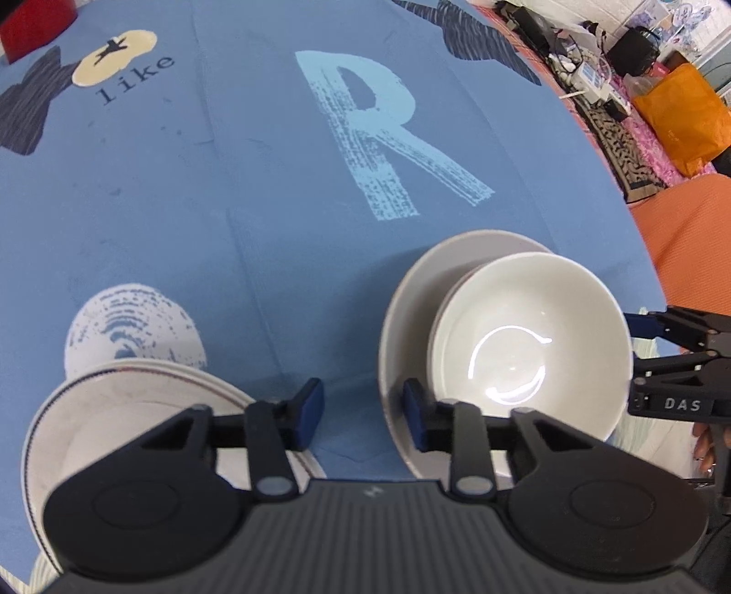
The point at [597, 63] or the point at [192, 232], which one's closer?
The point at [192, 232]
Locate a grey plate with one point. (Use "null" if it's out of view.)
[421, 283]
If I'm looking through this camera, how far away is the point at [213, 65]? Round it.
Approx. 23 cm
